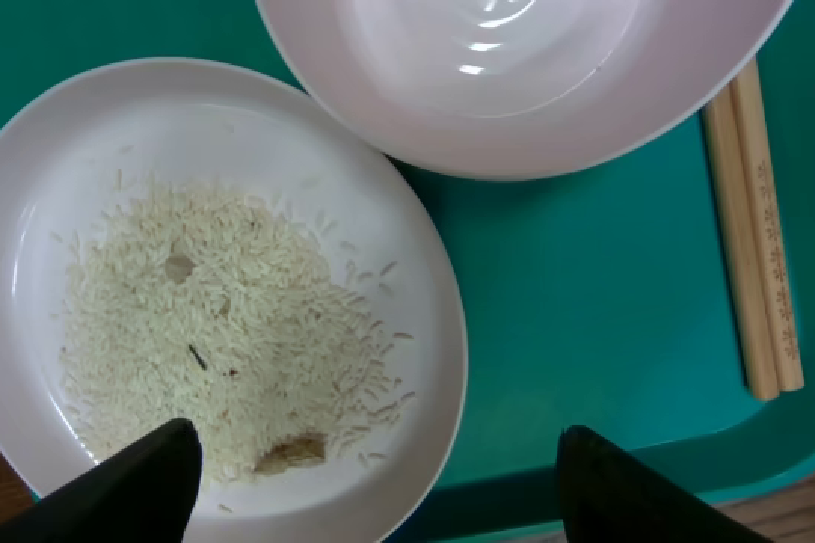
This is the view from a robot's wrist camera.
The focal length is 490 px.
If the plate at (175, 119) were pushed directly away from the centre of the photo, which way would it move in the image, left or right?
left
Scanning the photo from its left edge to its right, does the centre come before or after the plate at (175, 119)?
after
